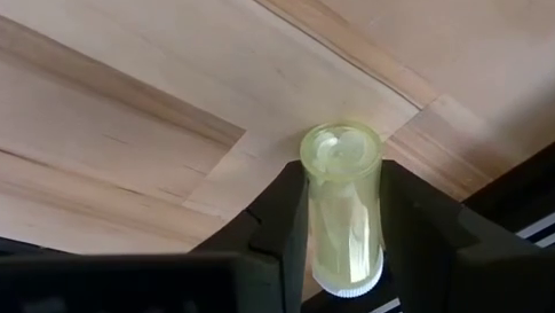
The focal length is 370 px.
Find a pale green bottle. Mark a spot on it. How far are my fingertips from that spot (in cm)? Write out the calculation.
Where the fingertips would meet: at (347, 176), depth ≈ 10.9 cm
Pale green bottle: at (340, 205), depth ≈ 10.2 cm
Ahead = object depth - fingertip depth = 10.2 - 10.9 = -0.7 cm
Right of the fingertips ≈ -0.2 cm
Down from the fingertips ≈ 0.7 cm
Total distance = √(ahead² + right² + down²) = √((-0.7)² + (-0.2)² + 0.7²) = 1.0 cm
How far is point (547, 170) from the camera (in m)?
0.123
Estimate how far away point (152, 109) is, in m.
0.099
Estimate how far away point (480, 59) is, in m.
0.095
